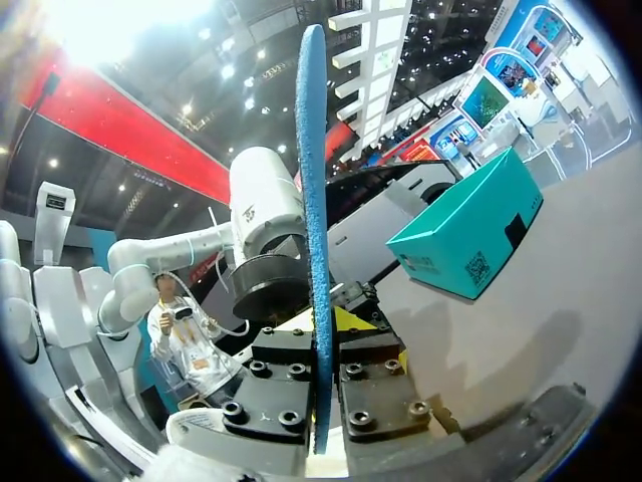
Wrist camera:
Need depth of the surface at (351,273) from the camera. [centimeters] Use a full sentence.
The estimated depth of the surface at (351,273) from the camera is 252.7 centimeters.

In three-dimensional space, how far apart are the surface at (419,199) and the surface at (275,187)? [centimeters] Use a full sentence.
The vector from the surface at (419,199) to the surface at (275,187) has a length of 60.1 centimeters.

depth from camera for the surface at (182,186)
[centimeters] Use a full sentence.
The surface at (182,186) appears at a camera distance of 471.0 centimeters.

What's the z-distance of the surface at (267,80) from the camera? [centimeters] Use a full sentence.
In camera coordinates, the surface at (267,80) has a depth of 430.7 centimeters.

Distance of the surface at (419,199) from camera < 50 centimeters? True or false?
false

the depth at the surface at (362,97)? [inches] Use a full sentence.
In this image, the depth of the surface at (362,97) is roughly 236.2 inches.

